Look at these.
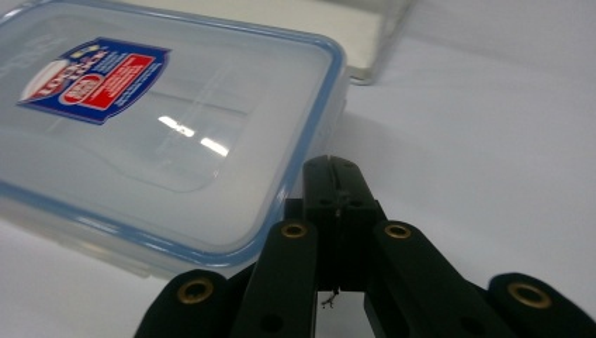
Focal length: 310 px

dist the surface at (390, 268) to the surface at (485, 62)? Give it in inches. Around 9.6 inches
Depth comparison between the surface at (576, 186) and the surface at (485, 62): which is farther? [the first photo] The surface at (485, 62)
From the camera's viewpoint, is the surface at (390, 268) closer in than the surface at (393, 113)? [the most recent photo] Yep
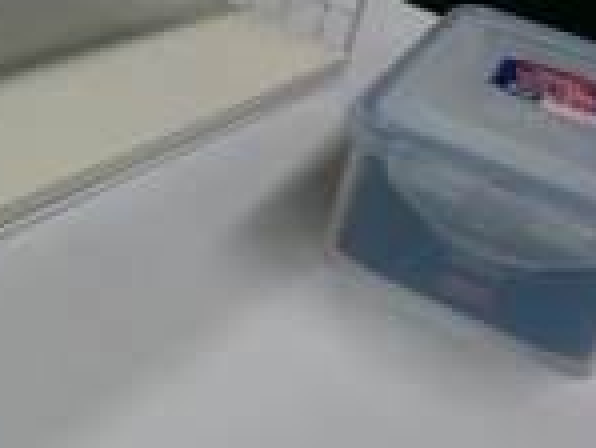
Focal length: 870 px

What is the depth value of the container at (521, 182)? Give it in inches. Around 12.6 inches
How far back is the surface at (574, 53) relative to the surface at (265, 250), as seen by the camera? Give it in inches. Around 3.3 inches
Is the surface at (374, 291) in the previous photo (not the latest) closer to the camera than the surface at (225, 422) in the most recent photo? Yep
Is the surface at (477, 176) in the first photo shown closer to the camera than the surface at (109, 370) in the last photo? Yep
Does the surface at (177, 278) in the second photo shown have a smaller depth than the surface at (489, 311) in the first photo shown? Nope
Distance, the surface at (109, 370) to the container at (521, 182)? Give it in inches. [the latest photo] Around 6.2 inches
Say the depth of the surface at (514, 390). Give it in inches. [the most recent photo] Around 12.7 inches
